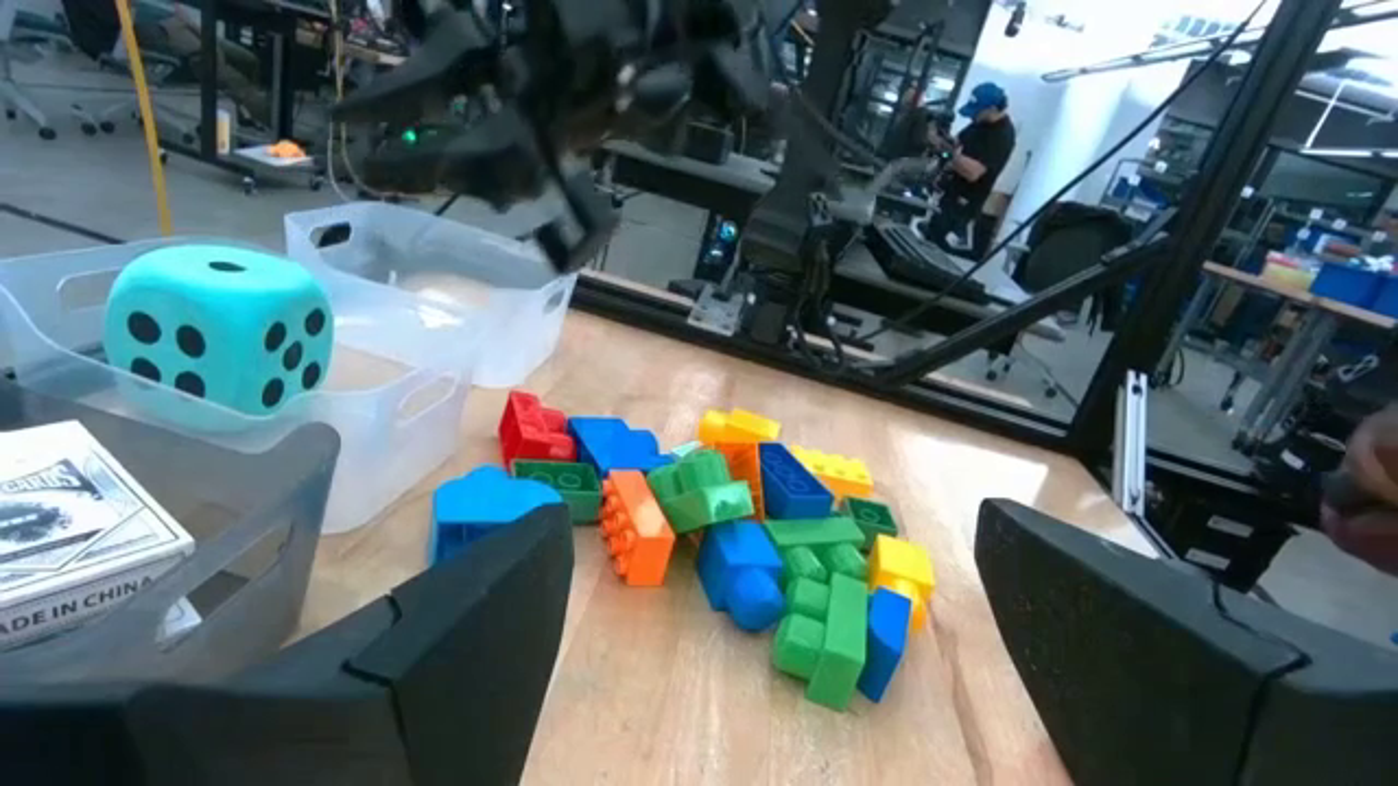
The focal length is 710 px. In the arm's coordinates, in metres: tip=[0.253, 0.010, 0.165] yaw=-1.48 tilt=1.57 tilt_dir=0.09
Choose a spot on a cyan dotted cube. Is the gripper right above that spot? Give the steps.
Cyan dotted cube: pixel (219, 328)
Going straight down, the gripper lands: below the image
Offset right in the image ≈ -0.237 m
Offset up in the image ≈ 0.245 m
Image right, in the arm's axes = (cos(yaw), sin(yaw)) = (cos(-1.48), sin(-1.48)) = (0.091, -0.996)
Image up, in the arm's axes = (-sin(yaw), cos(yaw)) = (0.996, 0.091)
Move = offset right × image right + offset up × image up = -0.237 × (0.091, -0.996) + 0.245 × (0.996, 0.091) = (0.222, 0.258) m
Goal = tip + move = (0.253, 0.010) + (0.222, 0.258) = (0.475, 0.268) m
Length of the move = √(0.222² + 0.258²) = 0.340 m
Lined up (within 0.02 m)? 0.340 ≥ 0.02, so no
